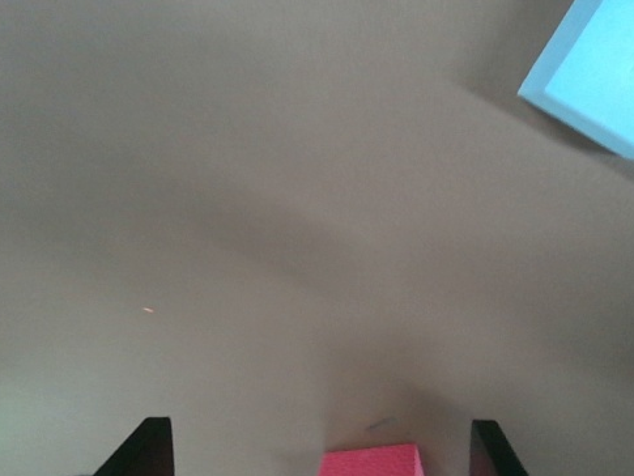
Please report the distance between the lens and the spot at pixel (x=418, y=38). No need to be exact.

Looks like 24cm.

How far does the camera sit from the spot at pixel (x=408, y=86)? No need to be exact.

Its depth is about 25cm.

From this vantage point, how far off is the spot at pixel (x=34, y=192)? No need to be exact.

Around 30cm.

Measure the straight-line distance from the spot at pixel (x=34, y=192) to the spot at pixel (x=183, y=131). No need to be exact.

I get 10cm.

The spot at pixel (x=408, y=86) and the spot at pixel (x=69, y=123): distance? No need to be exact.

18cm

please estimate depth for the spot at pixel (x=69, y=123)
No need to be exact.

29cm from the camera.

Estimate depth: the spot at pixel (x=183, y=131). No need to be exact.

28cm or so.

